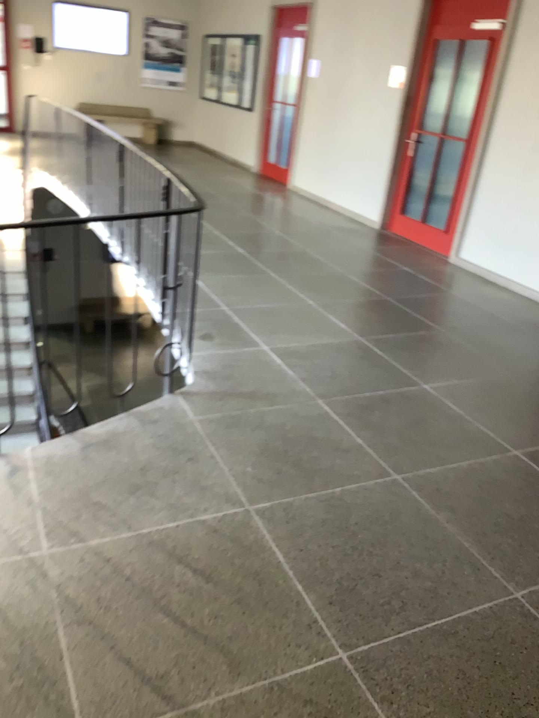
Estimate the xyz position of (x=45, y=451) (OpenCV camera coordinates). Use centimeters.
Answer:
(-92, 39, 246)

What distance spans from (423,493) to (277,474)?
0.61 m

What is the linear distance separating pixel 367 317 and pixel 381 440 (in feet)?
5.50

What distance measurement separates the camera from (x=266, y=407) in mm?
3016

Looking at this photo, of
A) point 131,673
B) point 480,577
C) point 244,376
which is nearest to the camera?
point 131,673

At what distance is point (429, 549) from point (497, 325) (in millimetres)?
2700

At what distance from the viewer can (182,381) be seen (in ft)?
10.3

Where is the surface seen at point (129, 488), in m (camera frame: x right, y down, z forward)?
(-0.54, 0.50, 2.32)

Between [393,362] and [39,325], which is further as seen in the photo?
[393,362]

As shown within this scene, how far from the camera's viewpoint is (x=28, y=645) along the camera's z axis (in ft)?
5.46

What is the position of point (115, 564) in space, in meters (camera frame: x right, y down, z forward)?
(-0.50, 0.67, 1.96)

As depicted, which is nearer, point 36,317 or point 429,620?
point 429,620

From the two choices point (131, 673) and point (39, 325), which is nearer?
point (131, 673)

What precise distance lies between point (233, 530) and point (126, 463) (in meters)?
0.57

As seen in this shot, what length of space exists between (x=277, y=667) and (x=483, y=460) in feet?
4.93

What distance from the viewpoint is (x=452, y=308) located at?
15.5ft

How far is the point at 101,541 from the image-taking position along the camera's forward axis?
2.04 meters

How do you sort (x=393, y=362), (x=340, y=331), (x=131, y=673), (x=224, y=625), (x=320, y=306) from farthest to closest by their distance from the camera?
(x=320, y=306), (x=340, y=331), (x=393, y=362), (x=224, y=625), (x=131, y=673)

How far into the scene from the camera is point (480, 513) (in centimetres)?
241

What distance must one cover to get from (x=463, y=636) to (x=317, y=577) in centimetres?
48

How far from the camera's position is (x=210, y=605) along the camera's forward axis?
1.85m

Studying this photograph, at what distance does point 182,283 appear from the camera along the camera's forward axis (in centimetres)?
304

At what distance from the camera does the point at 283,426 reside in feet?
9.38
